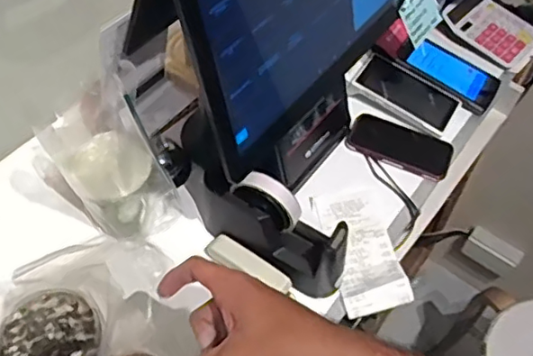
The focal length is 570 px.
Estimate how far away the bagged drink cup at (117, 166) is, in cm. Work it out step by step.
Edge pixels: (90, 85), (163, 229)
True span ≈ 19.1 cm
Span in pixels = √((163 - 90)² + (229 - 85)²) = 161 px
Distance = focal length · true span / span in pixels = 570 · 19.1 / 161 = 67.6 cm
